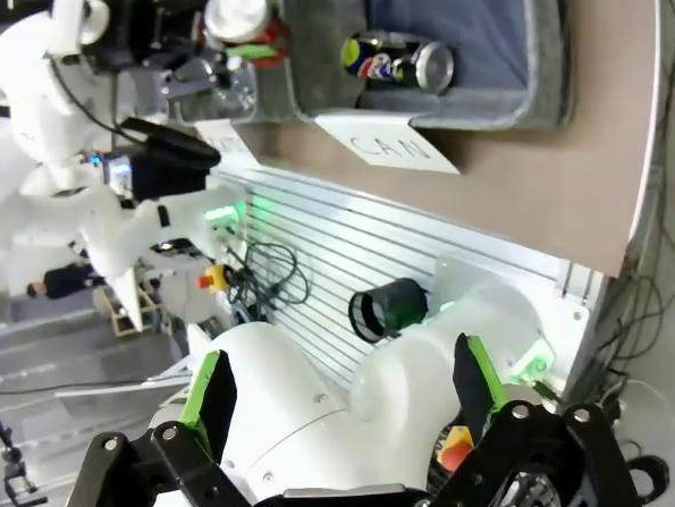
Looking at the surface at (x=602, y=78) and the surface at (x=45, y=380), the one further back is the surface at (x=45, y=380).
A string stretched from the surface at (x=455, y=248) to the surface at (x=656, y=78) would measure fifteen inches.
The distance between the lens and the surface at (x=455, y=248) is twenty-three inches.
